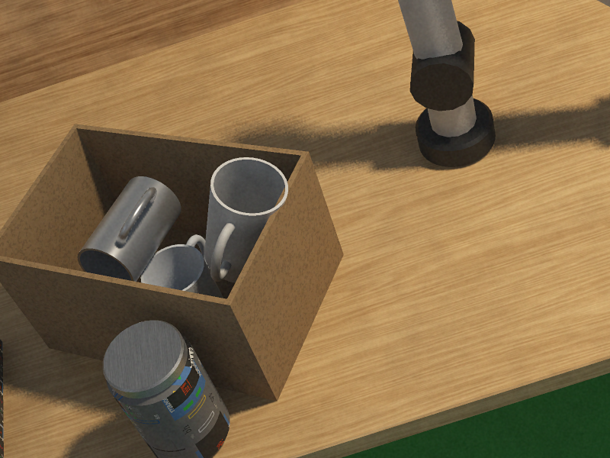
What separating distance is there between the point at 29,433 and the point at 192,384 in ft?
0.84

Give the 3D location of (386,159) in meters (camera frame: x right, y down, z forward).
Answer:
(0.101, -0.086, 1.290)

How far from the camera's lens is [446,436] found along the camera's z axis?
171.4cm

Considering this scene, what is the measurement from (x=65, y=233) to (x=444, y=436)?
788 mm

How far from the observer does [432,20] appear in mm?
1112

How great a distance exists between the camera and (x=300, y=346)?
1.13 m

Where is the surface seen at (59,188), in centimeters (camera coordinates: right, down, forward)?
(-27.8, -4.6, 119.0)

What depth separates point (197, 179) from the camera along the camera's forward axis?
3.903ft

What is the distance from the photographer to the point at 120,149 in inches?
47.31

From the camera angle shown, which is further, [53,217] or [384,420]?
[53,217]

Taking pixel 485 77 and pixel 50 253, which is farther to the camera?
pixel 485 77

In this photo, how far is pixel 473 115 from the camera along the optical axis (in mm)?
1235

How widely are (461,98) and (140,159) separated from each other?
37.1 centimetres

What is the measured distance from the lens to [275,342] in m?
1.07

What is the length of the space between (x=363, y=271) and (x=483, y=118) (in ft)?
0.79

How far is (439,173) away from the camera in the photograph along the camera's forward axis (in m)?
1.25
